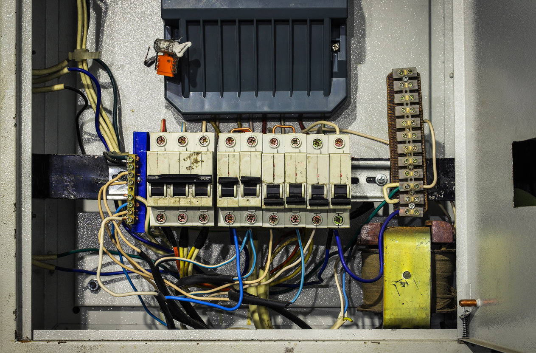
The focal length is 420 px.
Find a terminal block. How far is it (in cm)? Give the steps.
Pixel: (407, 140)
Opposite edges: (402, 69), (413, 216)
Size in the image = √((413 - 402)² + (216 - 69)²) = 147 px
Physical size ≈ 11.9 cm
Depth = focal length × physical size / size in the image = 420 × 11.9 / 147 = 34.0 cm
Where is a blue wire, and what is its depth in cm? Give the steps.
Pixel: (98, 102)
Opposite edges: (83, 69), (108, 150)
Size in the image = √((108 - 83)² + (150 - 69)²) = 85 px
Physical size ≈ 7.7 cm
Depth = focal length × physical size / size in the image = 420 × 7.7 / 85 = 38.0 cm
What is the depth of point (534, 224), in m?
0.26
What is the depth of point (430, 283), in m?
0.34
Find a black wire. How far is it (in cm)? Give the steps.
Pixel: (269, 304)
Opposite edges: (229, 291), (312, 328)
Size in the image = √((312 - 229)² + (328 - 291)²) = 91 px
Physical size ≈ 7.3 cm
Depth = focal length × physical size / size in the image = 420 × 7.3 / 91 = 33.7 cm
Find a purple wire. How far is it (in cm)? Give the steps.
Pixel: (379, 248)
Opposite edges: (348, 274), (399, 210)
Size in the image = √((399 - 348)² + (274 - 210)²) = 82 px
Physical size ≈ 6.5 cm
Depth = focal length × physical size / size in the image = 420 × 6.5 / 82 = 33.3 cm
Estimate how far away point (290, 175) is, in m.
0.34
